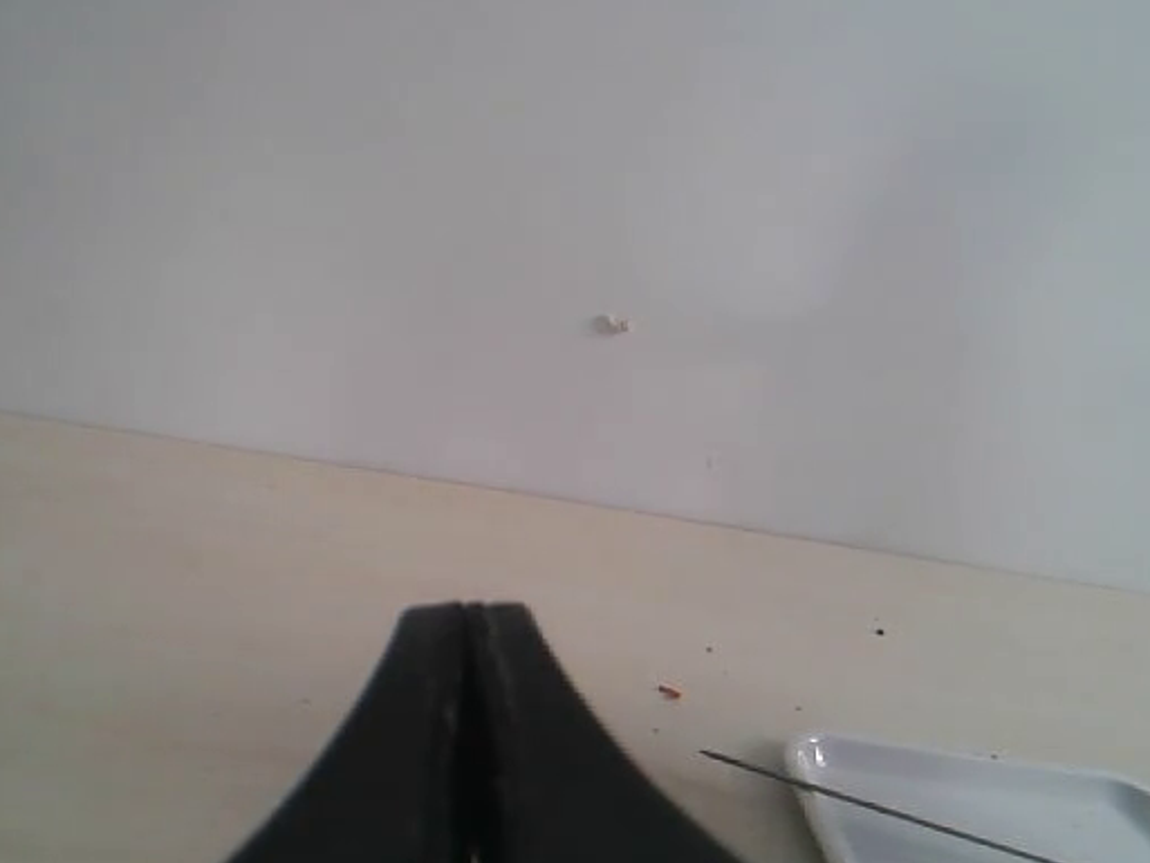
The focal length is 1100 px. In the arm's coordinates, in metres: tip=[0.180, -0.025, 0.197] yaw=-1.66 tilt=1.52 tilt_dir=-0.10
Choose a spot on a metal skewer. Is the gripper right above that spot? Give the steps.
Metal skewer: pixel (938, 828)
Going straight down, the gripper lands: below the picture
Offset right in the picture ≈ 0.268 m
Offset up in the picture ≈ 0.268 m
Picture right, in the arm's axes = (cos(yaw), sin(yaw)) = (cos(-1.66), sin(-1.66)) = (-0.089, -0.996)
Picture up, in the arm's axes = (-sin(yaw), cos(yaw)) = (0.996, -0.089)
Move = offset right × picture right + offset up × picture up = 0.268 × (-0.089, -0.996) + 0.268 × (0.996, -0.089) = (0.243, -0.291) m
Goal = tip + move = (0.180, -0.025) + (0.243, -0.291) = (0.423, -0.316) m
Distance to move = √(0.243² + (-0.291)²) = 0.379 m
Lined up (within 0.02 m)? 0.379 ≥ 0.02, so no
